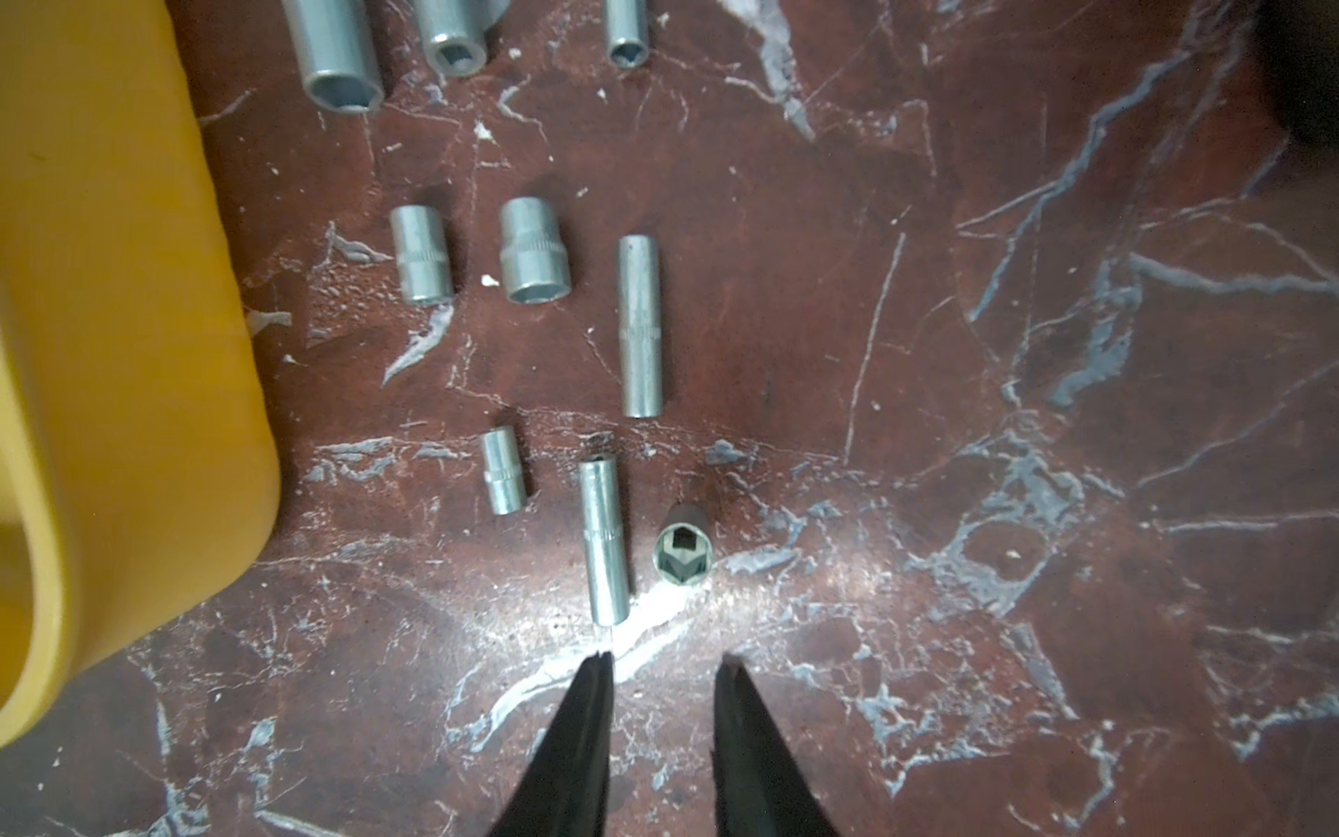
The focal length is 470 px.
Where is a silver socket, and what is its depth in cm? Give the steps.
Pixel: (597, 475)
Opposite edges: (596, 457), (612, 625)
Apparent span = √((612 - 596)² + (625 - 457)²) = 169 px
Real span ≈ 4.8 cm
Distance from the camera = focal length × real span / apparent span = 470 × 4.8 / 169 = 13.3 cm
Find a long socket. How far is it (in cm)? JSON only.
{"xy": [639, 254], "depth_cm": 12.7}
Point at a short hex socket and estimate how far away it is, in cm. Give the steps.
Pixel: (415, 222)
Opposite edges: (396, 259), (446, 251)
Apparent span = √((446 - 396)² + (259 - 251)²) = 51 px
Real span ≈ 1.4 cm
Distance from the camera = focal length × real span / apparent span = 470 × 1.4 / 51 = 12.9 cm
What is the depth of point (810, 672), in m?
0.146
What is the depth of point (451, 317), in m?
0.148
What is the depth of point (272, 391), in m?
0.160
